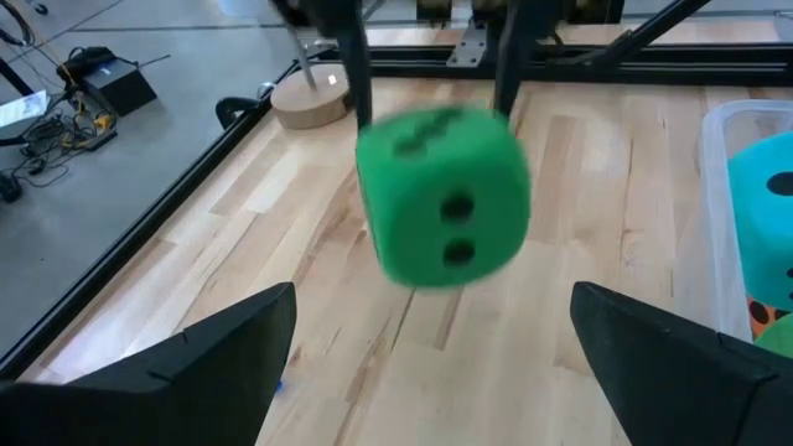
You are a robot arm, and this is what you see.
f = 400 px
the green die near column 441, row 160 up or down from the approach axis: up
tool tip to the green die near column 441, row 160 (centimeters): 8.0
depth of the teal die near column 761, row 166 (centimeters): 22.2
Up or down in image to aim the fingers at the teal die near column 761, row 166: up
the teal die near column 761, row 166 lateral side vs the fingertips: right
